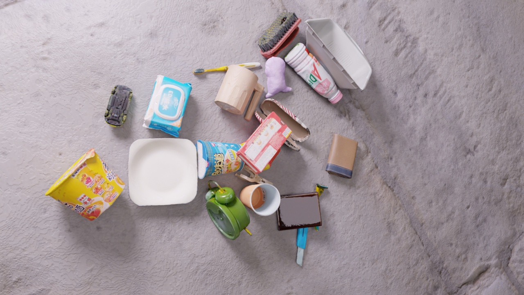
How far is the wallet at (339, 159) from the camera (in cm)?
110.2
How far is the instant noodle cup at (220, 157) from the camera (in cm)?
95.0
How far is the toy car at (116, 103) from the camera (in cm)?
89.9
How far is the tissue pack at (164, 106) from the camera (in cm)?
92.2
